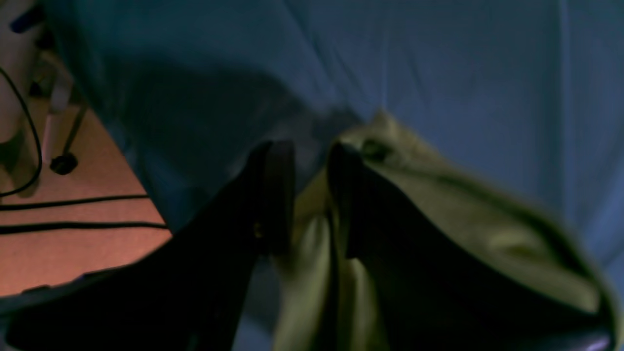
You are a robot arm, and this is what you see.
Q1. Does the point at [341, 52] appear deeper in the image than the point at [478, 188]?
A1. Yes

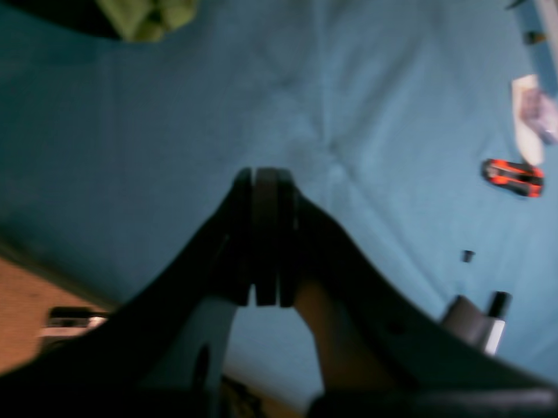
Q2. Does the point at [114, 137] appear deeper in the image than the point at [304, 53]?
A2. No

